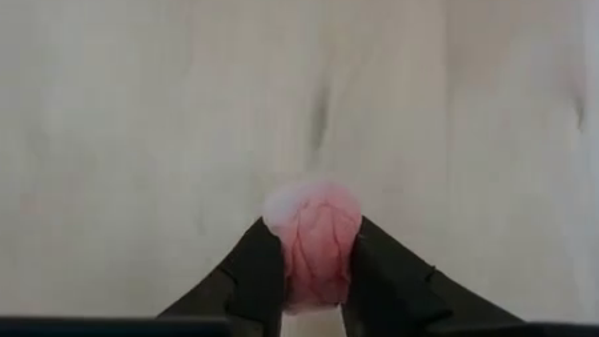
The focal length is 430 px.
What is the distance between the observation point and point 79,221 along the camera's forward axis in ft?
0.430

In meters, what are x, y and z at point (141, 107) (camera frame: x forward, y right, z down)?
(0.139, -0.053, -0.020)

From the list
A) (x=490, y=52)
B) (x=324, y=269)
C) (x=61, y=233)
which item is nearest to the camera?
(x=324, y=269)

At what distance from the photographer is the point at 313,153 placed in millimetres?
143

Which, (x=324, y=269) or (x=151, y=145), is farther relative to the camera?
(x=151, y=145)

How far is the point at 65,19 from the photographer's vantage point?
142 millimetres

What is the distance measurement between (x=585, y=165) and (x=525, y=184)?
0.071ft

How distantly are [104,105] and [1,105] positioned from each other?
3.5cm

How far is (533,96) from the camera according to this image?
0.153 m

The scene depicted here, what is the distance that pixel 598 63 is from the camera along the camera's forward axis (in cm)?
15.8

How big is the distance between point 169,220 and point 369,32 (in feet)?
0.303

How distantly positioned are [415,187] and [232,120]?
64mm

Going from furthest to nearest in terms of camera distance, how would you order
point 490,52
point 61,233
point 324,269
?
point 490,52, point 61,233, point 324,269

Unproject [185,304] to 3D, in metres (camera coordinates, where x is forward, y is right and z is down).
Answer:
(0.061, -0.017, 0.020)

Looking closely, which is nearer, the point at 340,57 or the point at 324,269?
the point at 324,269

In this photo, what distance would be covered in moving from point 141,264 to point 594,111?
0.158 m

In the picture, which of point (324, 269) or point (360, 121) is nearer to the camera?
point (324, 269)

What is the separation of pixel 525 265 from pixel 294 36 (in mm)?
105

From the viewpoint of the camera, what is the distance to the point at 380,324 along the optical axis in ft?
0.208

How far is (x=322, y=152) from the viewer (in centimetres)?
14.3

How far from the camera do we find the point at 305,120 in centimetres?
14.4

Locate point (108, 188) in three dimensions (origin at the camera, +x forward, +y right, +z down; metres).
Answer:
(0.134, -0.062, 0.006)

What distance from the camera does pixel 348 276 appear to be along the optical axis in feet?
0.250
